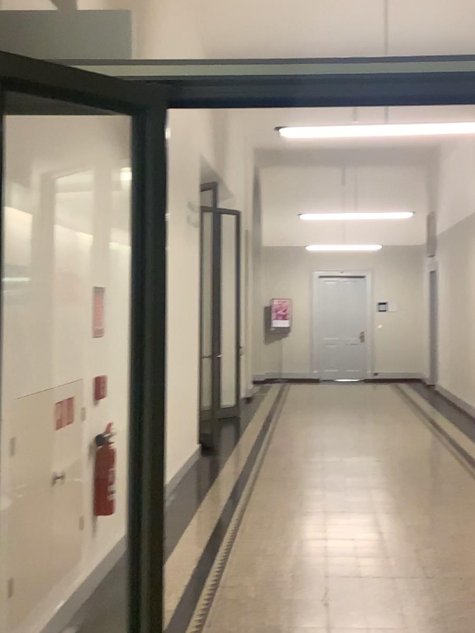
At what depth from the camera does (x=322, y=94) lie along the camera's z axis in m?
1.95

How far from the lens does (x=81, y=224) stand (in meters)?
1.81

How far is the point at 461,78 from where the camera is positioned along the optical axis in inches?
75.8

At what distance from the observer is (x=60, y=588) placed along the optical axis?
178 centimetres

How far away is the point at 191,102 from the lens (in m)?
1.91

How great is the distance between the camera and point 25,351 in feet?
5.47

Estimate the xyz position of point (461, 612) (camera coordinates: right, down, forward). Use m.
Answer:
(1.14, 1.51, 4.37)

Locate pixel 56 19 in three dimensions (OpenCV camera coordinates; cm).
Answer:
(-45, -74, 207)

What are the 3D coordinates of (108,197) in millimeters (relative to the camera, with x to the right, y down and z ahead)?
(-286, -265, 1867)

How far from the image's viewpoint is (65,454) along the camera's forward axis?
1.78 m

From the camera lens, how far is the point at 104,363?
195 cm

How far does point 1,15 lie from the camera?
2.00 m
